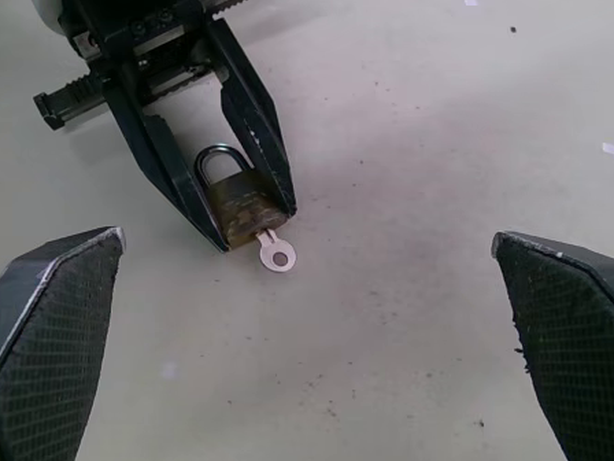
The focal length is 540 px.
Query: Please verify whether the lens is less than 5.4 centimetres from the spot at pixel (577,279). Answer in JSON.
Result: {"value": false}
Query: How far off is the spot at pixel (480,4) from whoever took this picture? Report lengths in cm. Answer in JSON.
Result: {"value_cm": 25.1}
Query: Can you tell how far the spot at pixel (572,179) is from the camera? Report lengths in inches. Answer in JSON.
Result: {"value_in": 8.2}
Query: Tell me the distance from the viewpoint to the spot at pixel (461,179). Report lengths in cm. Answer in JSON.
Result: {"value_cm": 20.8}
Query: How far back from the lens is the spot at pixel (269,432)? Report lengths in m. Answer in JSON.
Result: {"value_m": 0.166}
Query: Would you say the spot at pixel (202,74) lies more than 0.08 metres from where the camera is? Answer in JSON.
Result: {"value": true}
